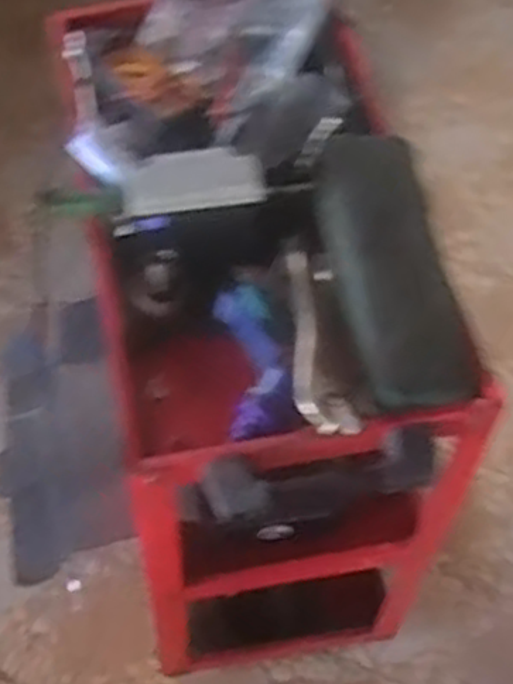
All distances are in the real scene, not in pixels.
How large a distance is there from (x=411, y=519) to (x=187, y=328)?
14.62 inches

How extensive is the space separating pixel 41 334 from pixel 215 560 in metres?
0.396

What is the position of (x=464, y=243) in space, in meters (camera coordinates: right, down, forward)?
(0.393, -0.184, 1.921)

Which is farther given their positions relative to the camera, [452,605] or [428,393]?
[452,605]

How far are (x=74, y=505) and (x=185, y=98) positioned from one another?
469mm

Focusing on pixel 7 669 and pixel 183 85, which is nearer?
pixel 183 85

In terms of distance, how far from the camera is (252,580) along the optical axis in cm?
109.5

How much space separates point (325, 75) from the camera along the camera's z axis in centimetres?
107.0

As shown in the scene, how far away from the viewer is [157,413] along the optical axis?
2.932 feet

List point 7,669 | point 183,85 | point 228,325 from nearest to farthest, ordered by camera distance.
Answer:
1. point 228,325
2. point 183,85
3. point 7,669

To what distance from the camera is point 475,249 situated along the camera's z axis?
1.918 metres

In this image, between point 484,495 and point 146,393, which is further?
point 484,495

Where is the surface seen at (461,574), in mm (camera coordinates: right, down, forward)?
(316, 362, 1502)

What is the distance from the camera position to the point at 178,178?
919 millimetres

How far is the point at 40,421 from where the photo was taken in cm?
114.9

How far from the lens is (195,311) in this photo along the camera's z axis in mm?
950

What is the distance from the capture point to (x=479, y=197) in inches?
77.79

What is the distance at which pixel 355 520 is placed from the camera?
1.105m

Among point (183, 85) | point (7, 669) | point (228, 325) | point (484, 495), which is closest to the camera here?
point (228, 325)

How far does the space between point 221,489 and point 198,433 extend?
0.283ft

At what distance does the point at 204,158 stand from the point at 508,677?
93.4 centimetres

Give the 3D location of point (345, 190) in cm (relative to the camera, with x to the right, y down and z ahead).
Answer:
(8.4, -14.5, 95.9)

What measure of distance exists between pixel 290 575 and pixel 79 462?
0.283 m
